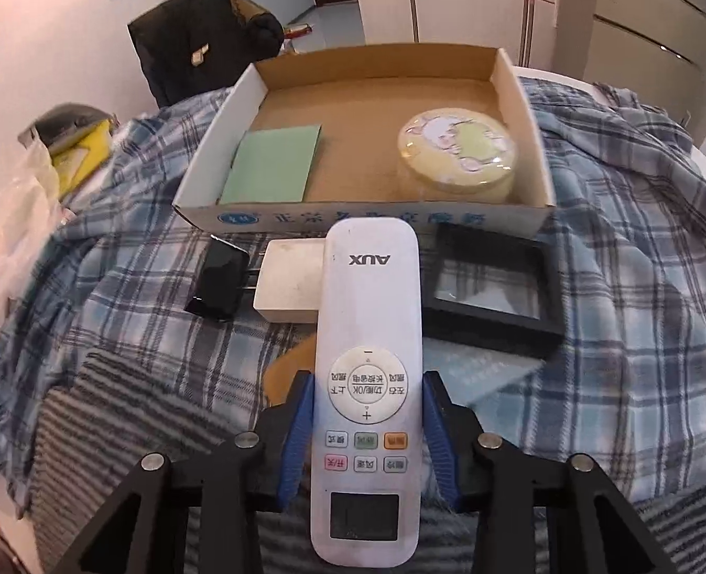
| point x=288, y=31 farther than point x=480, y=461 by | 2.272 m |
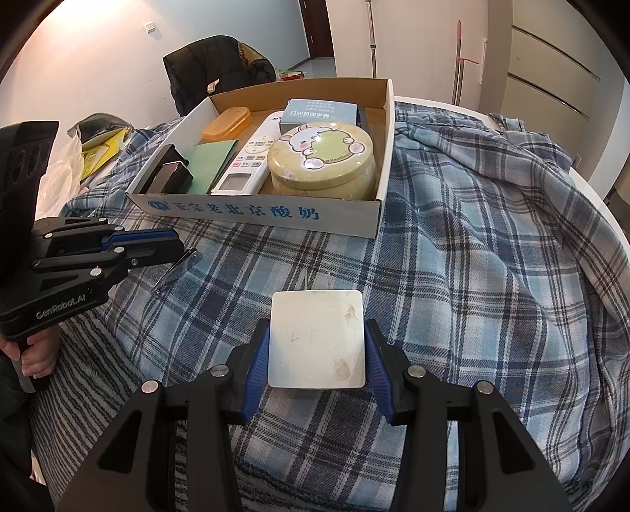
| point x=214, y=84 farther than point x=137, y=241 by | 0.889 m |
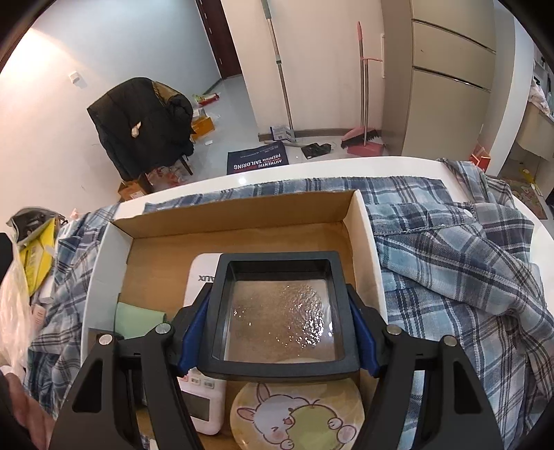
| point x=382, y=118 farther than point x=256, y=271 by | 1.106 m |
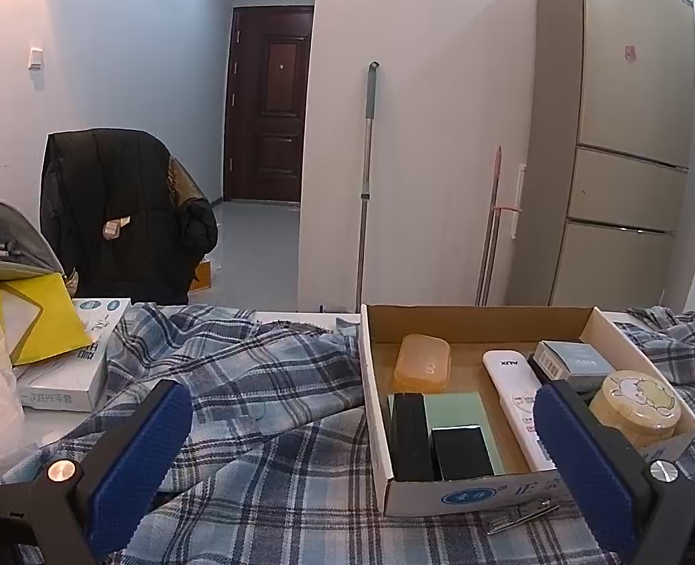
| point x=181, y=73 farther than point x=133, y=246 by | 1.628 m |
